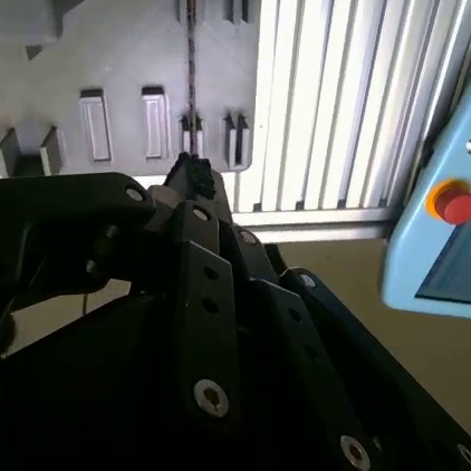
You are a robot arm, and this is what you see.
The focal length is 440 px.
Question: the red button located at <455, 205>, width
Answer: 3.1 cm

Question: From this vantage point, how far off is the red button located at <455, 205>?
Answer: 34.8 cm

